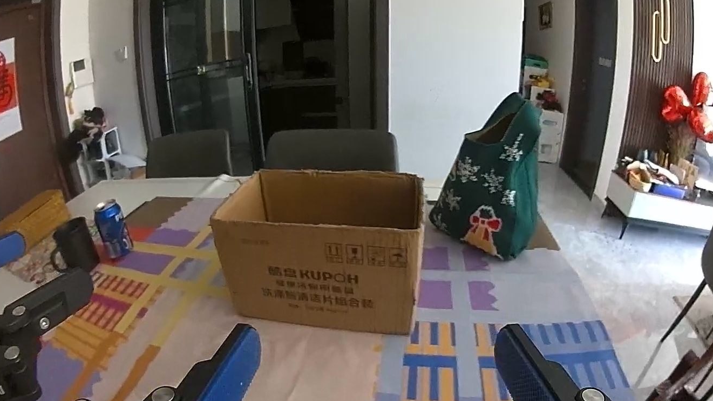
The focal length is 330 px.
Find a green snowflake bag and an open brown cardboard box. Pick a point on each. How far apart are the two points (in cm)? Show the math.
Green snowflake bag: at (497, 185), depth ≈ 46.9 cm
Open brown cardboard box: at (322, 271), depth ≈ 34.1 cm
Offset in the image plane ≈ 26.0 cm
Depth offset = 46.9 − 34.1 = 12.8 cm
Straight-line distance = √(offset in the image plane² + depth offset²) = √(26.0² + 12.8²) = 29.0 cm
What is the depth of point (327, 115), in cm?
300.1
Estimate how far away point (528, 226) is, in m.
0.49
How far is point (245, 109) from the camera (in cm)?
165.4
